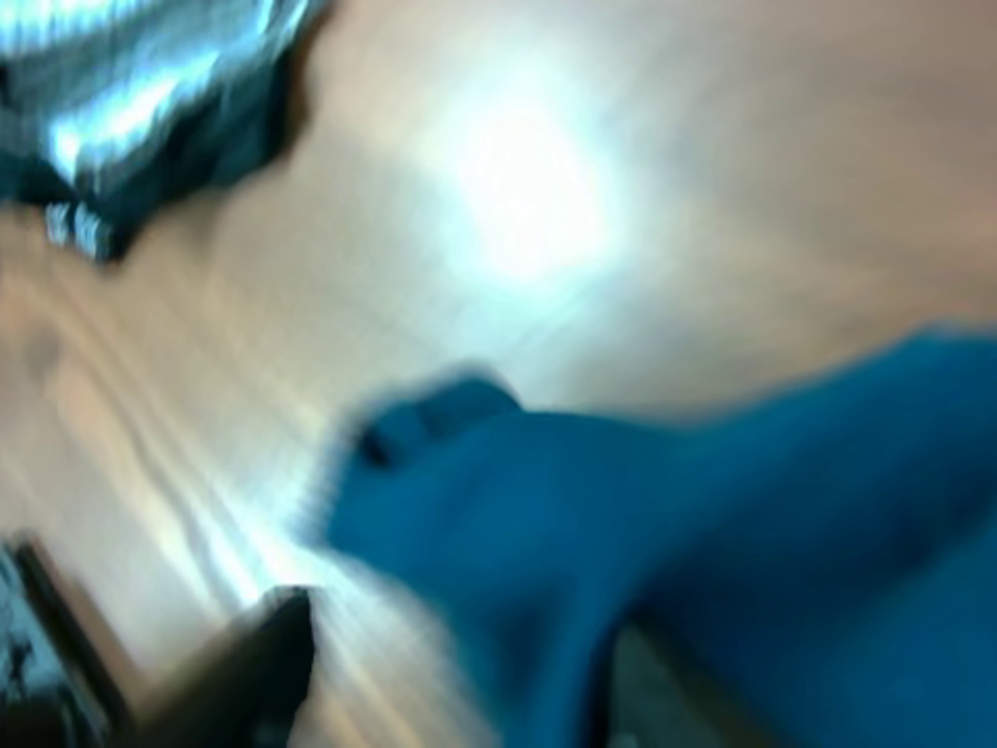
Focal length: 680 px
Lining the jaws up with the dark cloth at (x=958, y=626) requires a translation of 0.152 m to the right and 0.082 m down.
